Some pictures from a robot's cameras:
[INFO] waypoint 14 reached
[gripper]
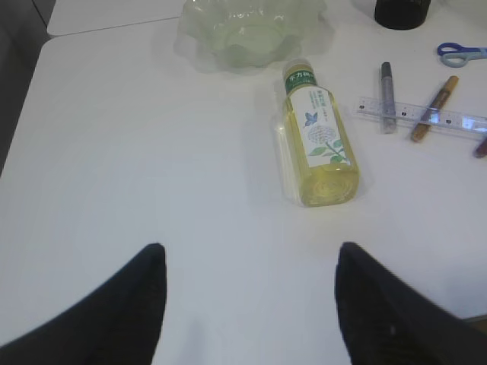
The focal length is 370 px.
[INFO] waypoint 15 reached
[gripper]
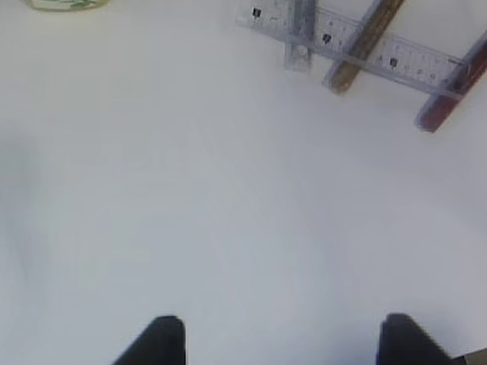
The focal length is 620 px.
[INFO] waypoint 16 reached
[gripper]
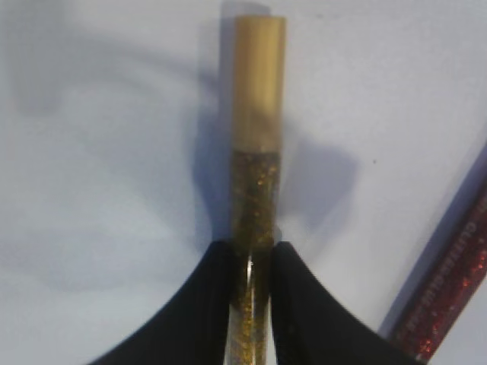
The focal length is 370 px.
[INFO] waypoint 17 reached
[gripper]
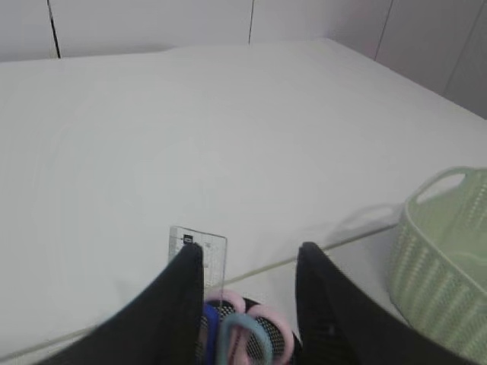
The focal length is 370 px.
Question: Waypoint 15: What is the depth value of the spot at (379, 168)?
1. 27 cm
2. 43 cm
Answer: 2. 43 cm

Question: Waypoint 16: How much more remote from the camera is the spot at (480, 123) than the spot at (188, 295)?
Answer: 3 cm

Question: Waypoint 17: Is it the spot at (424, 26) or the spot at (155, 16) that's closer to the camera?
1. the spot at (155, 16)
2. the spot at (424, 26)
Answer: 1. the spot at (155, 16)

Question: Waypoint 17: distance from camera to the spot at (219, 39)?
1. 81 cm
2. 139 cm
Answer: 1. 81 cm

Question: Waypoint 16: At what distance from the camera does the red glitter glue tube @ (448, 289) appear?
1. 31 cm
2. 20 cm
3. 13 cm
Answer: 3. 13 cm

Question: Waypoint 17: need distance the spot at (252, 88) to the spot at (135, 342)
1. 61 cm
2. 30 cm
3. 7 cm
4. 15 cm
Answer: 1. 61 cm

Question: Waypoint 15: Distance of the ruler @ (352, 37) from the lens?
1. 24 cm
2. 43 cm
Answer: 2. 43 cm

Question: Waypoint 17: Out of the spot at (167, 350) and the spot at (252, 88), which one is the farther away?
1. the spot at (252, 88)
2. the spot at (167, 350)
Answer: 1. the spot at (252, 88)

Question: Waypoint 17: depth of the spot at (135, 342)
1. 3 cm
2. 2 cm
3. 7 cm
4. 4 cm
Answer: 3. 7 cm

